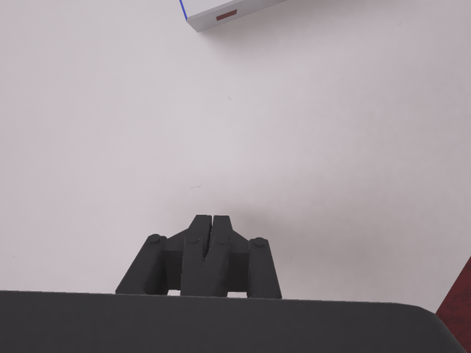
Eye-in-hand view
how far in front of the tool tip is the point at (x=435, y=217), along the approach
Answer:
3.1 cm
Distance and direction, both horizontal and vertical, from the gripper's aim to the point at (x=60, y=45)?
Answer:
6.6 cm left; 8.3 cm up
What is the current distance between the fingertips and the point at (x=220, y=204)?
Answer:
2.7 cm
